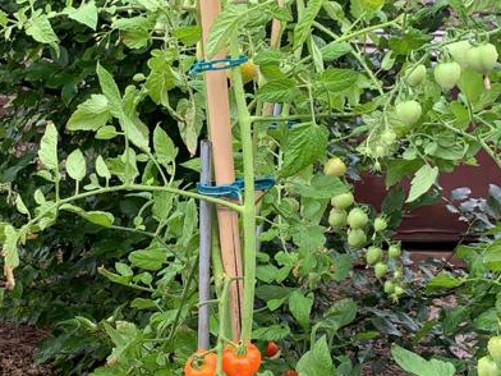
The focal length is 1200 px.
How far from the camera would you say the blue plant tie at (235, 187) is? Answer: In this image, the depth of the blue plant tie at (235, 187) is roughly 35.1 in.
